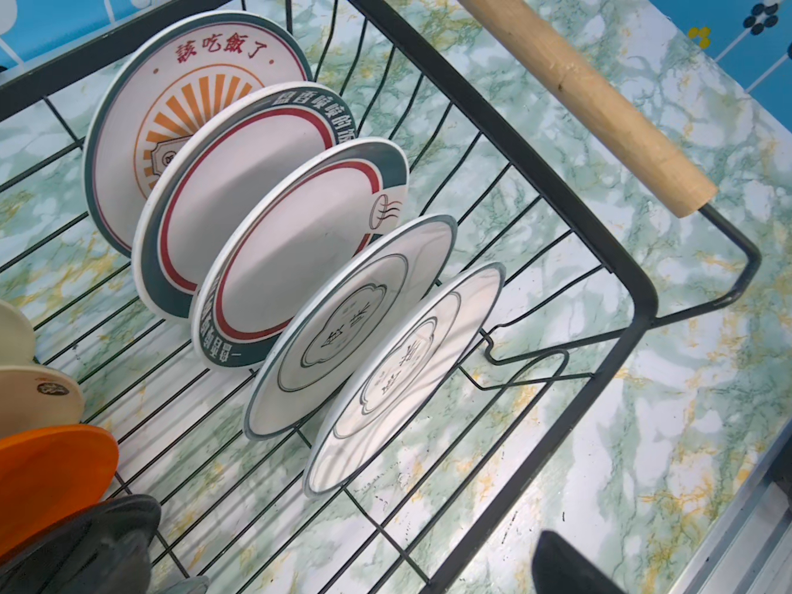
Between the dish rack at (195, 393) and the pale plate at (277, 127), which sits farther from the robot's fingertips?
The dish rack
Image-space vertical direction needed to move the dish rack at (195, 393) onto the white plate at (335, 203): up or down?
Up
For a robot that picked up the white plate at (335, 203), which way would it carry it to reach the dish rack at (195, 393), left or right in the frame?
Left
